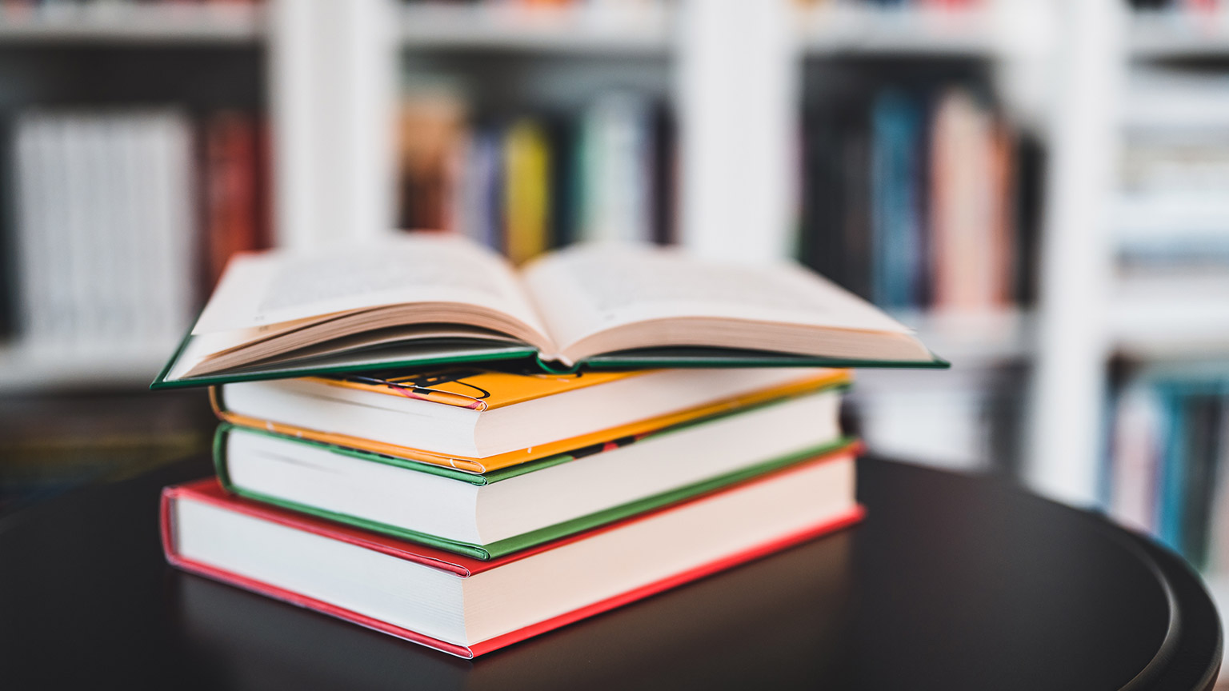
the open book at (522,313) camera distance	52.9 cm.
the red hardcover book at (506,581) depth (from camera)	47.7 cm.
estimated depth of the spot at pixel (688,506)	53.5 cm.
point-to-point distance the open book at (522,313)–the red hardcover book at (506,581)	10.3 cm.
